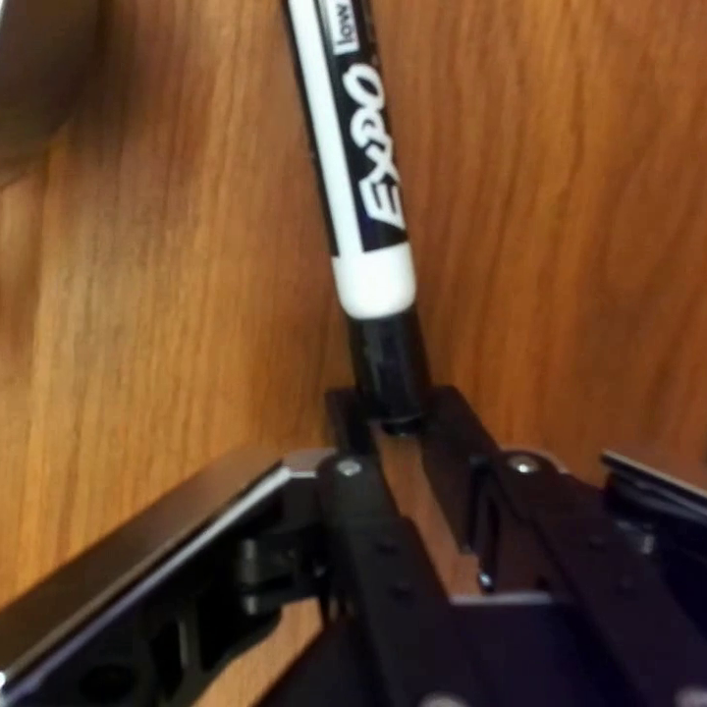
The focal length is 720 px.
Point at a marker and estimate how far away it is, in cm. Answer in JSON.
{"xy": [380, 271], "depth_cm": 14.4}
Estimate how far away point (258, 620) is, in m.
0.118
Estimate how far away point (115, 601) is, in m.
0.092
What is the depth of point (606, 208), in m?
0.162
